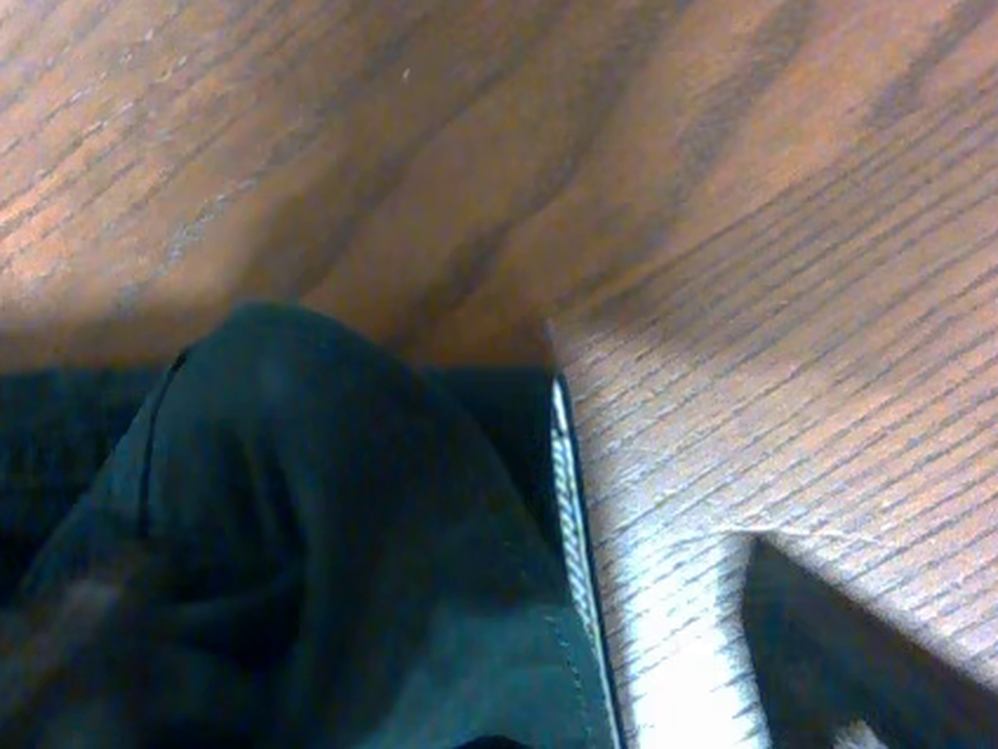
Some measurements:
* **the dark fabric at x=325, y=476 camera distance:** 6 inches
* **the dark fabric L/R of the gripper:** left
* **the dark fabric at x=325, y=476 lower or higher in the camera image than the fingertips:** higher
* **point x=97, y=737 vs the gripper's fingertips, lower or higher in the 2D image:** lower
